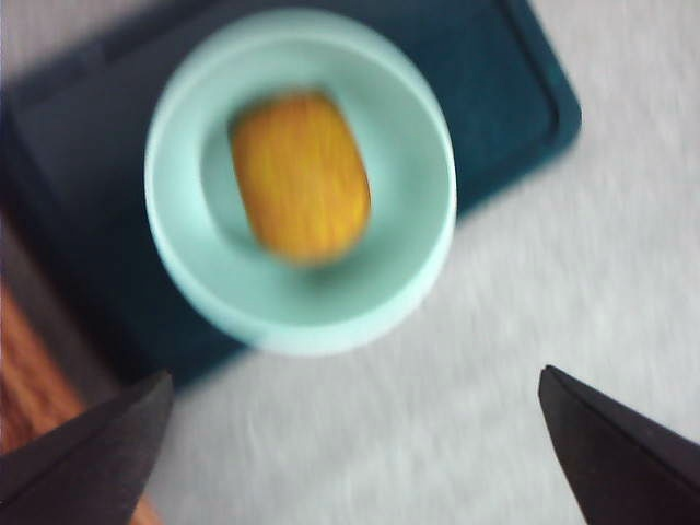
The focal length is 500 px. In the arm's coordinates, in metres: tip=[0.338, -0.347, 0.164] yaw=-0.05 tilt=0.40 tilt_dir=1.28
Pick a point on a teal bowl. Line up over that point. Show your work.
Teal bowl: at (421, 143)
Spot straight below the gripper: (340, 339)
Error right in the image ≈ 0.037 m
Error up in the image ≈ 0.084 m
Image right, in the arm's axes = (cos(yaw), sin(yaw)) = (cos(-0.05), sin(-0.05)) = (0.999, -0.050)
Image up, in the arm's axes = (-sin(yaw), cos(yaw)) = (0.050, 0.999)
Move = error right × image right + error up × image up = 0.037 × (0.999, -0.050) + 0.084 × (0.050, 0.999) = (0.041, 0.082) m
Goal = tip + move = (0.338, -0.347) + (0.041, 0.082) = (0.379, -0.265) m
Distance to move = √(0.041² + 0.082²) = 0.092 m
Lined up to begin with (within 0.02 m)? 0.092 ≥ 0.02, so no
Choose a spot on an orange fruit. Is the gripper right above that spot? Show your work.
Orange fruit: at (301, 176)
Spot straight below the gripper: (340, 339)
Error right in the image ≈ -0.015 m
Error up in the image ≈ 0.068 m
Image right, in the arm's axes = (cos(yaw), sin(yaw)) = (cos(-0.05), sin(-0.05)) = (0.999, -0.050)
Image up, in the arm's axes = (-sin(yaw), cos(yaw)) = (0.050, 0.999)
Move = error right × image right + error up × image up = -0.015 × (0.999, -0.050) + 0.068 × (0.050, 0.999) = (-0.012, 0.069) m
Goal = tip + move = (0.338, -0.347) + (-0.012, 0.069) = (0.326, -0.278) m
Distance to move = √((-0.012)² + 0.069²) = 0.070 m
Lined up (within 0.02 m)? 0.070 ≥ 0.02, so no
